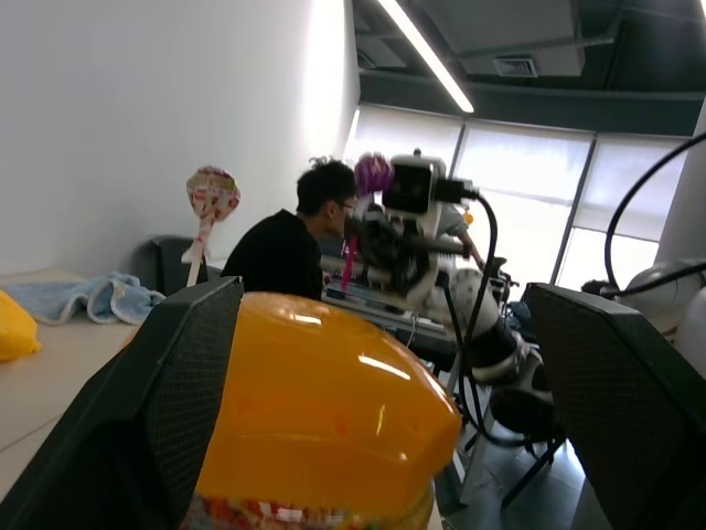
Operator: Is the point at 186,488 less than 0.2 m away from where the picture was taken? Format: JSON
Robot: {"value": true}
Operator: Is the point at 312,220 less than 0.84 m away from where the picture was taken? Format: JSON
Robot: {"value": false}
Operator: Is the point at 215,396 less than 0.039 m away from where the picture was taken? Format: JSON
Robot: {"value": false}
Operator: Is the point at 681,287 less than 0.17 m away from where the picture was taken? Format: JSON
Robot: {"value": false}
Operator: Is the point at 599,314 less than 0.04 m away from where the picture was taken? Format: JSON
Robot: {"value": false}
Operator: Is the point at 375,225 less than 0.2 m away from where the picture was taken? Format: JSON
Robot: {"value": false}
